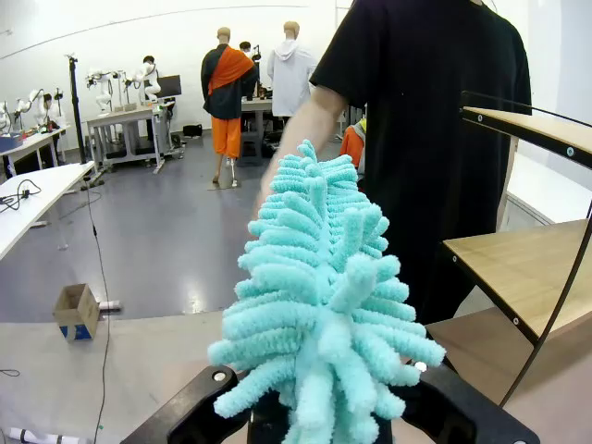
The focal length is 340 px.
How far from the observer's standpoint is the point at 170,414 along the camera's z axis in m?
0.081

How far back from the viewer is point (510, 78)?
0.524m

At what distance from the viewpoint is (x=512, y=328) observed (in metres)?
0.470

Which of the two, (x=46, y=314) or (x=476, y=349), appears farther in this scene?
(x=46, y=314)

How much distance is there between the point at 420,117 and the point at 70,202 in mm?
3919

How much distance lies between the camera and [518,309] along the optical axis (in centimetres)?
28.9

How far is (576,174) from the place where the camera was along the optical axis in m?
1.598

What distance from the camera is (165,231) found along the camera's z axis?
2617 millimetres

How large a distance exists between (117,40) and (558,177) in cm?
575.0

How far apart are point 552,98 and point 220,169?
128.95 inches

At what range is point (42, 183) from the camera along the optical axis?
123.3cm

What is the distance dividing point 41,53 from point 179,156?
319.7 cm

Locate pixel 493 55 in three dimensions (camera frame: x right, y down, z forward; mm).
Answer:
(375, -327, 501)

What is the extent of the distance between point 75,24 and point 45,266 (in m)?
4.207

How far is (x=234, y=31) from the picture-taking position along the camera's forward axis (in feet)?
15.728

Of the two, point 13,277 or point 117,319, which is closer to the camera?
point 117,319

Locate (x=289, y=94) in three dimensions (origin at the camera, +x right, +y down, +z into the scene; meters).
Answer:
(-0.069, -1.197, 2.864)

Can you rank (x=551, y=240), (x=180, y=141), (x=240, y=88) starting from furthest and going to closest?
1. (x=180, y=141)
2. (x=240, y=88)
3. (x=551, y=240)

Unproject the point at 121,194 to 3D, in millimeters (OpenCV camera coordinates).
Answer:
(-1934, -361, 3344)

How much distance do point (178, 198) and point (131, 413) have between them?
7.740 feet

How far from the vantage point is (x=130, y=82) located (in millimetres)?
3759

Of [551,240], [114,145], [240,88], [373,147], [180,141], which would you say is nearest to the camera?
[551,240]

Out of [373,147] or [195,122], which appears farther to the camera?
[195,122]
